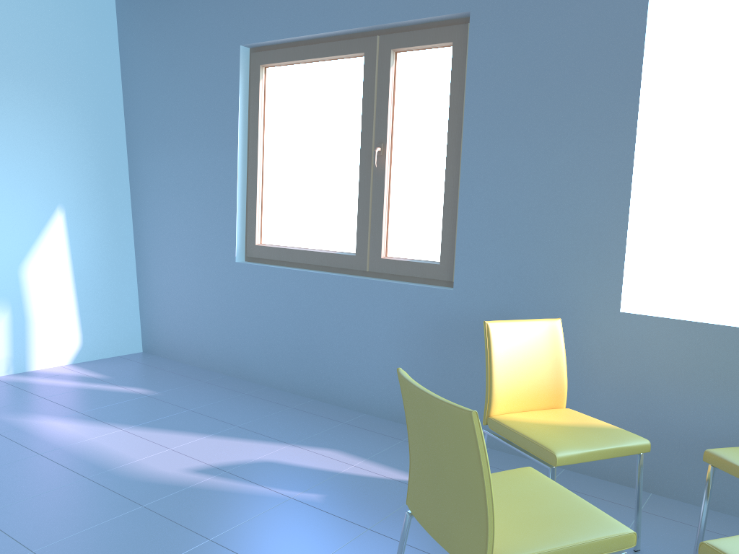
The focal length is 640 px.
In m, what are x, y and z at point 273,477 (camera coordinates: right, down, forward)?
(-0.38, 0.80, 2.55)

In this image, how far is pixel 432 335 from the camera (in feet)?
10.2

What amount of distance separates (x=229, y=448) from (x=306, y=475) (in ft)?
1.43

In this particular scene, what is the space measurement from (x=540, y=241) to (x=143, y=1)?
10.2ft

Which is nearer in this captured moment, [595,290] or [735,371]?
[735,371]

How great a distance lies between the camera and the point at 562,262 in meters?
2.71

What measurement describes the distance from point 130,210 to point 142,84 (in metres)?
0.86

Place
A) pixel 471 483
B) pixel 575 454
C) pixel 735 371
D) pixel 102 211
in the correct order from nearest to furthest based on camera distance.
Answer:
pixel 471 483
pixel 575 454
pixel 735 371
pixel 102 211

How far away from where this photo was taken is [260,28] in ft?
11.9

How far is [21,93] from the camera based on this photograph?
3.84m

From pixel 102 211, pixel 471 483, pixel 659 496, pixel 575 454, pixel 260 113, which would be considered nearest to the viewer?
pixel 471 483

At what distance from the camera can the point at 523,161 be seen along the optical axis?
9.10ft

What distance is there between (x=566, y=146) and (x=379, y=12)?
1.18 meters

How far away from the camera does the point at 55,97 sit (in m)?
4.01

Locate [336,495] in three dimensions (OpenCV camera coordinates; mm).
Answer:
(-124, 826, 2421)

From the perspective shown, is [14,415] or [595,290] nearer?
[595,290]

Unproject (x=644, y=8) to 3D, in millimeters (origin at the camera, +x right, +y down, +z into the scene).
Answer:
(1056, -1031, 2455)

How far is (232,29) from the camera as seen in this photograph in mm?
3745

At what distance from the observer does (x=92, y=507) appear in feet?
7.36

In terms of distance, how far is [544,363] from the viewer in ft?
7.80

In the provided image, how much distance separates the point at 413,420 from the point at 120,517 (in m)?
1.25

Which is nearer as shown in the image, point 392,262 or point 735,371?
point 735,371

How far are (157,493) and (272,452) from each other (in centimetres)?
56
